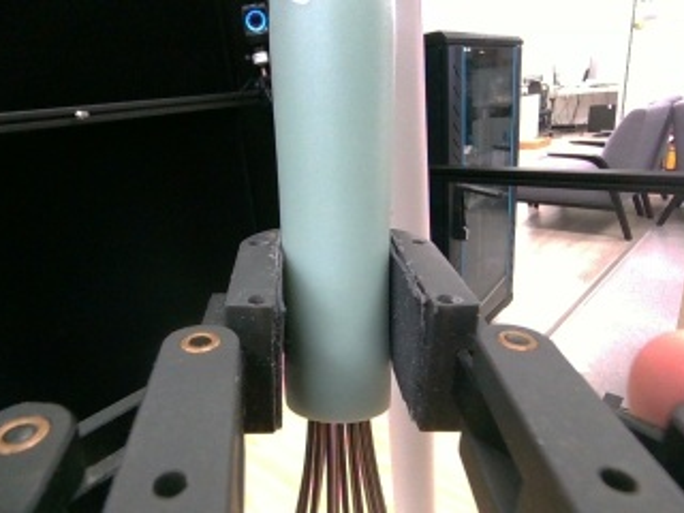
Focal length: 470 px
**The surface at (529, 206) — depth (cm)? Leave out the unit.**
385.3

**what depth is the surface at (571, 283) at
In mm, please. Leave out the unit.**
2428

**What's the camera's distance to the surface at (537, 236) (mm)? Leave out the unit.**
3162

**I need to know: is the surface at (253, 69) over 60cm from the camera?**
yes

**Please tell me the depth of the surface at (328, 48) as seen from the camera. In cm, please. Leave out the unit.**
7.9

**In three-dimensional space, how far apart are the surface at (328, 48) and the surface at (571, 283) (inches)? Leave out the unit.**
103.3

